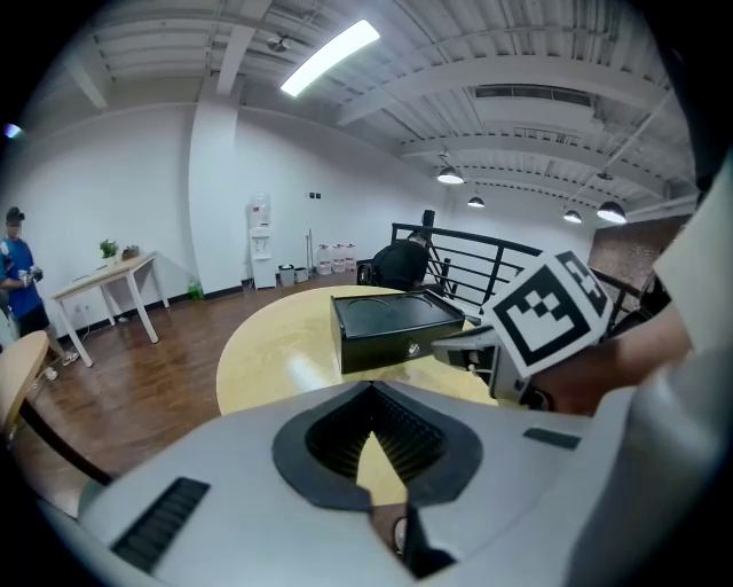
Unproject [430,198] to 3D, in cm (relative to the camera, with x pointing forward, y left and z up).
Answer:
(471.6, -186.5, 296.6)

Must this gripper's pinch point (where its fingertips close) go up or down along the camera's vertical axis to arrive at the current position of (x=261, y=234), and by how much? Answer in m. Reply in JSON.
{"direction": "up", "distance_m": 0.883}

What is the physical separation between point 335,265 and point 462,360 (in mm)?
3114

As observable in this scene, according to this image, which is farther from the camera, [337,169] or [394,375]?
[337,169]

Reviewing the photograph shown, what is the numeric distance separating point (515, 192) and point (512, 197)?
0.211 m

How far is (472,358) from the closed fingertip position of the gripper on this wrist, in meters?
0.115

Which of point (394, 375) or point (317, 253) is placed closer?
point (394, 375)

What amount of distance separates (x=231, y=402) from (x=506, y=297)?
35.2cm

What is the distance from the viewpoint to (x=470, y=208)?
4810 mm

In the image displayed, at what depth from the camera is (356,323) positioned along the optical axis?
281 mm

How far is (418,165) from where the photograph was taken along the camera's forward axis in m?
3.910

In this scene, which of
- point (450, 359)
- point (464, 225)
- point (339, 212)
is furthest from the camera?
point (464, 225)

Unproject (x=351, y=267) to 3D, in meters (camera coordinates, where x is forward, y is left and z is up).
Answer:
(3.407, 0.355, 0.565)

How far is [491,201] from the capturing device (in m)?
4.290

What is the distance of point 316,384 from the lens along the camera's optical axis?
0.831 ft

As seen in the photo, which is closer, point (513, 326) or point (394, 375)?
point (513, 326)

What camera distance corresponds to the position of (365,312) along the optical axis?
32.0 cm

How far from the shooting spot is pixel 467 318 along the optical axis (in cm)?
177.1

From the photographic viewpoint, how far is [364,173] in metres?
3.042

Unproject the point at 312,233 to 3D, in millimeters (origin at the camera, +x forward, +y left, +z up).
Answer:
(2798, 975, 1079)

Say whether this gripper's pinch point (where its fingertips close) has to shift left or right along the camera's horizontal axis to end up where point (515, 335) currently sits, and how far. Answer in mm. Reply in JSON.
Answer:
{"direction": "right", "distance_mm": 98}

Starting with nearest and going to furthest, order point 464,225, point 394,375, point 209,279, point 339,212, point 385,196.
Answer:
point 394,375 < point 209,279 < point 339,212 < point 385,196 < point 464,225

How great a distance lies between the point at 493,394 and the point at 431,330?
0.559 ft

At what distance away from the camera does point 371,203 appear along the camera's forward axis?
341.7cm

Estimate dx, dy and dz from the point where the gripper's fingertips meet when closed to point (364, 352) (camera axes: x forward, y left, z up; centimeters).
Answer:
(15.3, 1.4, -3.5)

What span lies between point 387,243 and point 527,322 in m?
4.195

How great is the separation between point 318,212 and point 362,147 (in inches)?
64.61
